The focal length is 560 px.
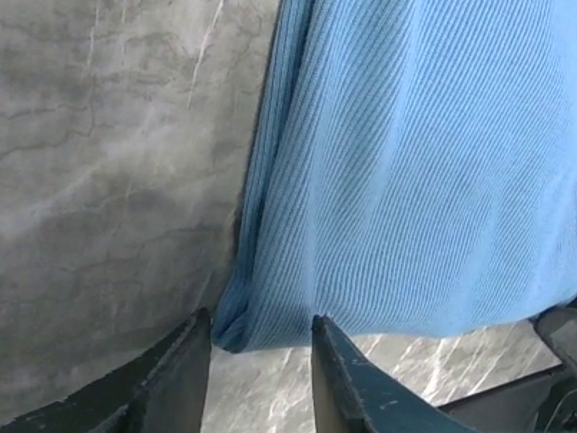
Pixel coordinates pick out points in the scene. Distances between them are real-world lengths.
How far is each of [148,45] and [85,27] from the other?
0.042 ft

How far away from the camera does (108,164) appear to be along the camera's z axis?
0.117 m

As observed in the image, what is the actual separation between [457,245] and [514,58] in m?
0.058

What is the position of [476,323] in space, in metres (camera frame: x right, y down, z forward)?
(0.071, 0.041, 0.211)

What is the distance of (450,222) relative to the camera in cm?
17.7

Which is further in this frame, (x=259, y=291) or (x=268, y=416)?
(x=268, y=416)

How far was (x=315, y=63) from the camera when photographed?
12.9 cm

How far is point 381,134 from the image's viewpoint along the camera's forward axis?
0.468 feet

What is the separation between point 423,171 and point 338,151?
0.112 ft

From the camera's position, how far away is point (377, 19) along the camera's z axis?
131 mm

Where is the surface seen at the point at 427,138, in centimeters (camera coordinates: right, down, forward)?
(3.9, -2.2, 16.0)

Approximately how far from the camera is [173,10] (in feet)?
0.373

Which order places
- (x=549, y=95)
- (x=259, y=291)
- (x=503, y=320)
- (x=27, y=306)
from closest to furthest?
(x=27, y=306) → (x=259, y=291) → (x=549, y=95) → (x=503, y=320)

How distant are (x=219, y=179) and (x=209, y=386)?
0.064m

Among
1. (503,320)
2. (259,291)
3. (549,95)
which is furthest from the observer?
(503,320)

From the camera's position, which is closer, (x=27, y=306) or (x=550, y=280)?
(x=27, y=306)

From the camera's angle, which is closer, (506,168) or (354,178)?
(354,178)

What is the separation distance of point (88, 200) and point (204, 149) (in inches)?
1.12

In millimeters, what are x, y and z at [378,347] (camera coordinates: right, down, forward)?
(34, 50, 211)

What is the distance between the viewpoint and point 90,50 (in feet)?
0.350

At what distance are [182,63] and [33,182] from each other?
3.9cm

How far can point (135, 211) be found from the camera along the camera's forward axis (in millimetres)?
125

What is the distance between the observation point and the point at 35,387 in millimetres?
126
